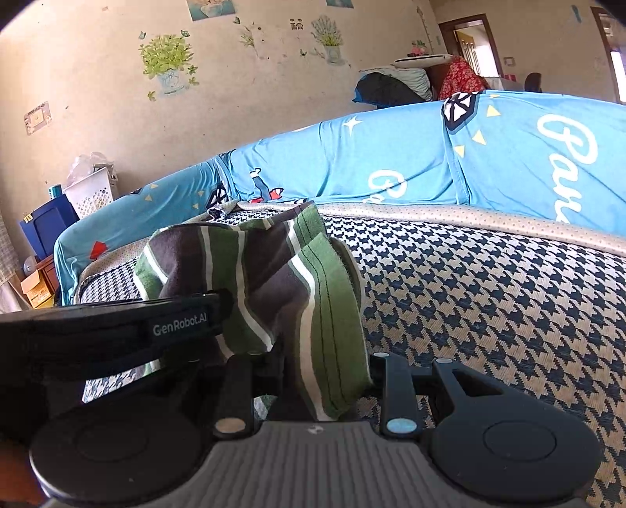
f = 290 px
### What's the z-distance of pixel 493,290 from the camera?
Depth: 22.6 cm.

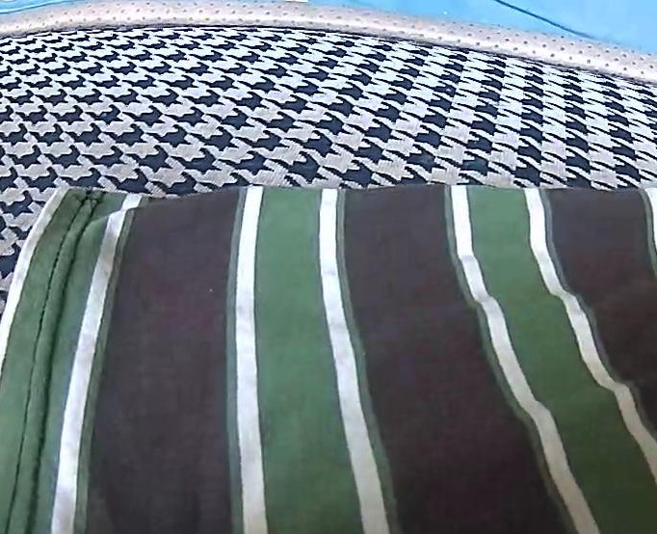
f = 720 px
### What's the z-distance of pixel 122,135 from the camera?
Depth: 36.0 cm.

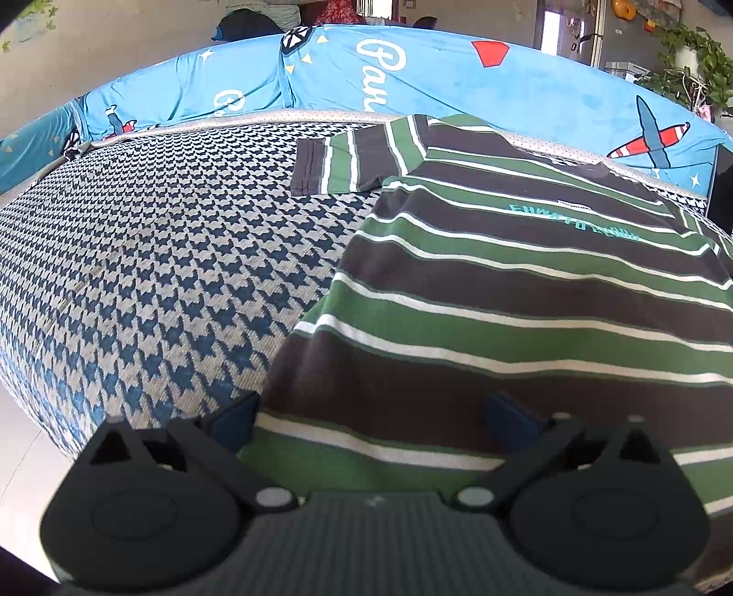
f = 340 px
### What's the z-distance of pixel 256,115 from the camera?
Depth: 49.2 cm.

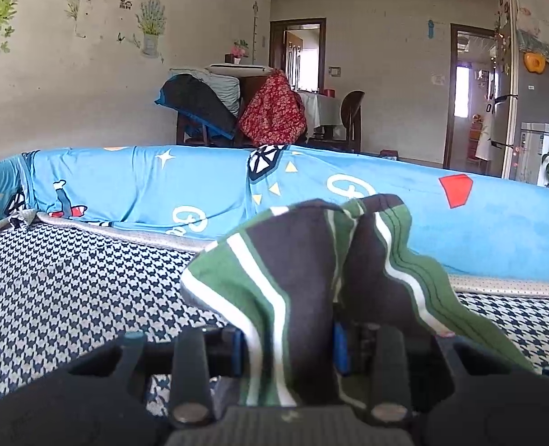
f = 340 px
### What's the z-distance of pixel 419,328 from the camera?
Depth: 15.7 cm.

